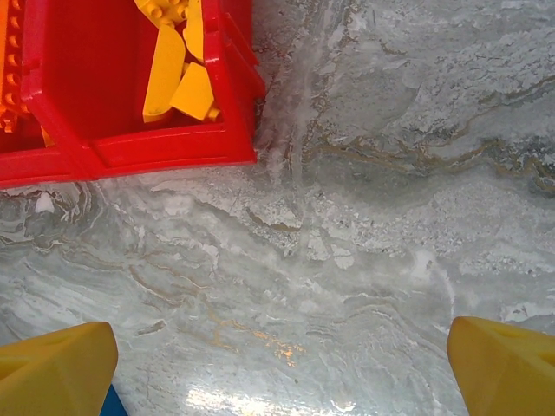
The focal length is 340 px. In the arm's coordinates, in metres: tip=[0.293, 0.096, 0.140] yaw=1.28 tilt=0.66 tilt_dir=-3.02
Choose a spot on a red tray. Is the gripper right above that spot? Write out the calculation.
Red tray: pixel (88, 49)
Where the gripper would land: (341, 294)
Error right in the image ≈ -0.152 m
Error up in the image ≈ 0.162 m
Image right, in the arm's axes = (cos(yaw), sin(yaw)) = (cos(1.28), sin(1.28)) = (0.287, 0.958)
Image up, in the arm's axes = (-sin(yaw), cos(yaw)) = (-0.958, 0.287)
Move = error right * image right + error up * image up = -0.152 * (0.287, 0.958) + 0.162 * (-0.958, 0.287) = (-0.199, -0.099) m
New position = tip + move = (0.293, 0.096) + (-0.199, -0.099) = (0.094, -0.003) m
Length of the move = sqrt((-0.199)^2 + (-0.099)^2) = 0.222 m
Lined up (within 0.02 m)? 0.222 >= 0.02, so no
